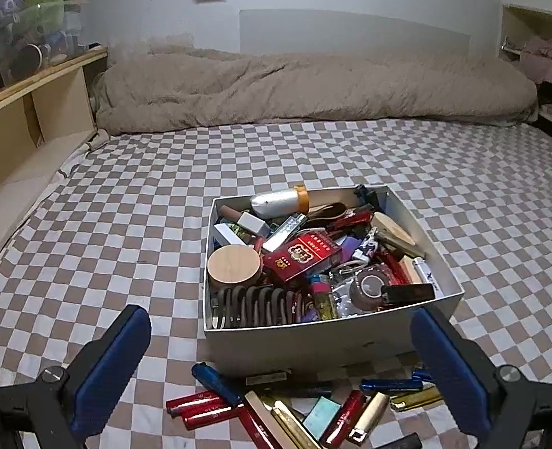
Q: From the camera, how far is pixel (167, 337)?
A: 400 mm
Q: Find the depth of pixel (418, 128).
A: 1015 mm
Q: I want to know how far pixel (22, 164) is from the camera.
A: 782 mm
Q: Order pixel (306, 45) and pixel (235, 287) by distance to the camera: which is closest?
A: pixel (235, 287)
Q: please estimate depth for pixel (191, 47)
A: 1045 mm
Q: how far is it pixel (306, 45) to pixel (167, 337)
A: 1238 mm
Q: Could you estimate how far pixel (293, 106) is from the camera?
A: 1039 mm
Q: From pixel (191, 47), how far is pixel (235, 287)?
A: 1062 mm
